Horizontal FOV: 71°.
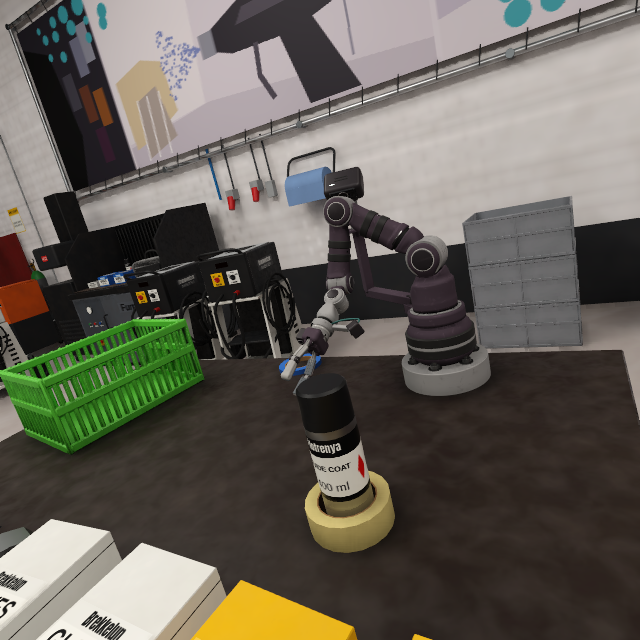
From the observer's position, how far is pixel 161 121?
4602 millimetres

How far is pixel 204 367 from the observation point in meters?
1.345

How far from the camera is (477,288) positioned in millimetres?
2964

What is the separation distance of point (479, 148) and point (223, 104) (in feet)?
7.751

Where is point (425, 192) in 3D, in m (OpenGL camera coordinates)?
(0.865, 1.045, -3.698)

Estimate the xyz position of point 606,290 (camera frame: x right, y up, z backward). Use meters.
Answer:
(2.119, 0.218, -3.337)

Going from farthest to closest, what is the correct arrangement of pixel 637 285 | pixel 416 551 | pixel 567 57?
1. pixel 637 285
2. pixel 567 57
3. pixel 416 551

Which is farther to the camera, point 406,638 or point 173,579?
point 173,579

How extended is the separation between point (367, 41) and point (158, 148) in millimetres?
2451

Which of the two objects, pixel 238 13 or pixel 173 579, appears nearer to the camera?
pixel 173 579

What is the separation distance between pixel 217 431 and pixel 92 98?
5.306 m

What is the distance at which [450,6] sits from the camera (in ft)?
10.270

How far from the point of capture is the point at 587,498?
21.06 inches

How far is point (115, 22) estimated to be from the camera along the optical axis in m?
4.448

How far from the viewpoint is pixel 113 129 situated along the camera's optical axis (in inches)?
194.35

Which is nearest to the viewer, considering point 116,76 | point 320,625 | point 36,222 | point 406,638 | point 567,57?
point 320,625

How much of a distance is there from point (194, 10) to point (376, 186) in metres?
2.278

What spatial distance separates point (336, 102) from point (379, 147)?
0.530 meters

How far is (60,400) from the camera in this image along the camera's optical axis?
0.956 metres

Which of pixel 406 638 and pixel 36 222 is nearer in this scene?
pixel 406 638

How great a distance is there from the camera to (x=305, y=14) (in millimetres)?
3594

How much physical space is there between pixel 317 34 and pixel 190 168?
186.9 centimetres

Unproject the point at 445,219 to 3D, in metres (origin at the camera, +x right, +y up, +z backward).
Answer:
(1.029, 0.824, -3.698)
